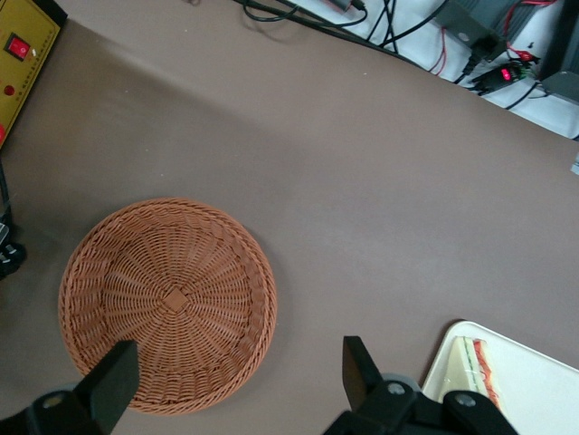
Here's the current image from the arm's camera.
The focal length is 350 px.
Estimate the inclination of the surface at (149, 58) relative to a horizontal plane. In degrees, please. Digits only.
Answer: 0
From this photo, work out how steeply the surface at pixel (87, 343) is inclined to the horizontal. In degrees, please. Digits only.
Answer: 57
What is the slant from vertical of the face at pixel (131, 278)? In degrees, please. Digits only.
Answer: 89
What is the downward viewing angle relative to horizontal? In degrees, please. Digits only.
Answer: 86
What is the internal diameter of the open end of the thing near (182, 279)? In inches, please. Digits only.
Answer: 10.8
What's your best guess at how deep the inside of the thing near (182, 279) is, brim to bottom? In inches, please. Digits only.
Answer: 1.7
